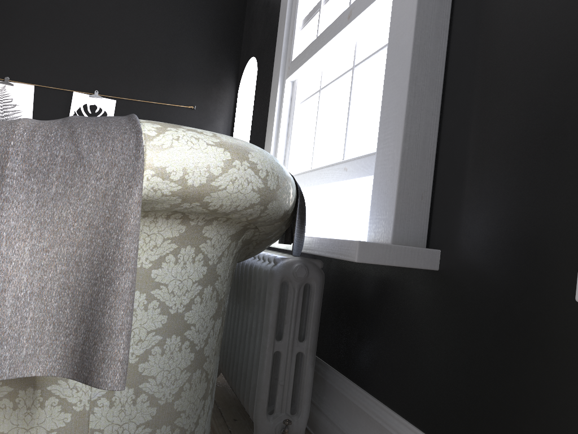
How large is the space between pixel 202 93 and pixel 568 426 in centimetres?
485

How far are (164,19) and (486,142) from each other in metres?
4.58

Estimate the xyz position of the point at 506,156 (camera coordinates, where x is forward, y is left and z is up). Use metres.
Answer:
(1.38, -0.60, 0.19)

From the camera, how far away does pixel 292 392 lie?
2.09 metres

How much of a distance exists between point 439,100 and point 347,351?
1110 millimetres

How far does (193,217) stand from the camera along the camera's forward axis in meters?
1.25

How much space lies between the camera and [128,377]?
4.03ft

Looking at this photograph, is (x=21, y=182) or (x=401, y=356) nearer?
(x=21, y=182)

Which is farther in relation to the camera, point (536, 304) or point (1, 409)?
point (536, 304)

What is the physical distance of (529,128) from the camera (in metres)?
1.31

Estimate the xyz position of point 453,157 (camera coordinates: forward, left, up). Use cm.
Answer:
(161, -53, 22)

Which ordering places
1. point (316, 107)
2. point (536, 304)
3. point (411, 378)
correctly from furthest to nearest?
point (316, 107), point (411, 378), point (536, 304)

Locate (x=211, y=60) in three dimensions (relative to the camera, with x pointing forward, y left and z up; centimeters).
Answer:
(534, 82, 177)

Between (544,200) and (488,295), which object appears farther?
(488,295)

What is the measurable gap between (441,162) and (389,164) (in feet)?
0.55

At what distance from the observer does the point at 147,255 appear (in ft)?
4.01

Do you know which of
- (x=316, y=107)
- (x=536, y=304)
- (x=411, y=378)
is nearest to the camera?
(x=536, y=304)

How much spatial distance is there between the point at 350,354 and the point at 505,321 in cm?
93

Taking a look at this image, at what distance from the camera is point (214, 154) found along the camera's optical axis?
1.11m

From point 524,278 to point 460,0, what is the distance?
3.19 ft

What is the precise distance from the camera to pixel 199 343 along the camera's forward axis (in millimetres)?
1398

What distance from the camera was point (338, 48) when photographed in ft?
8.53

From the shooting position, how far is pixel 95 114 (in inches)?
196
